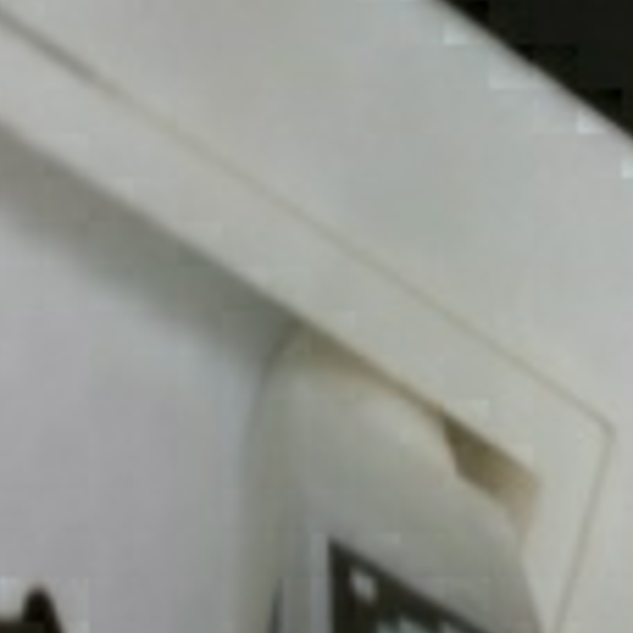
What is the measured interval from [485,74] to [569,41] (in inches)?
1.36

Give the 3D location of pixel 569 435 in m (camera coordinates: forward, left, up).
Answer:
(0.113, -0.033, -0.009)

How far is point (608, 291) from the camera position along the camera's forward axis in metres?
0.110

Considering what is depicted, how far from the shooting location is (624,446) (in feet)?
0.373

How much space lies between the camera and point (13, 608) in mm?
144

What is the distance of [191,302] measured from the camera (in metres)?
0.136

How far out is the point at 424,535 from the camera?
10.3 cm

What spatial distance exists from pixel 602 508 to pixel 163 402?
0.217ft

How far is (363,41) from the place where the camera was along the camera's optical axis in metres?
0.104

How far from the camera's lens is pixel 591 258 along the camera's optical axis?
0.109 m

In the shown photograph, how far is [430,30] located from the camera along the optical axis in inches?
4.10

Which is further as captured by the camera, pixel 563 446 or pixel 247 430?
pixel 247 430

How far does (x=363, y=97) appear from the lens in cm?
10.5

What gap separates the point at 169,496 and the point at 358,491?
1.88 inches

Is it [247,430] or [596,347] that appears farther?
[247,430]

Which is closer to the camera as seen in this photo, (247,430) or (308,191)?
(308,191)

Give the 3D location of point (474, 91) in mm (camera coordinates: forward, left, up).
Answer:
(106, -19, 15)

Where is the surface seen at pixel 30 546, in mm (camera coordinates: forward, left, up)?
(142, 45, -20)

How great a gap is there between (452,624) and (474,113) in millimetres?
35

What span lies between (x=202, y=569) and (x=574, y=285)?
6.6 centimetres
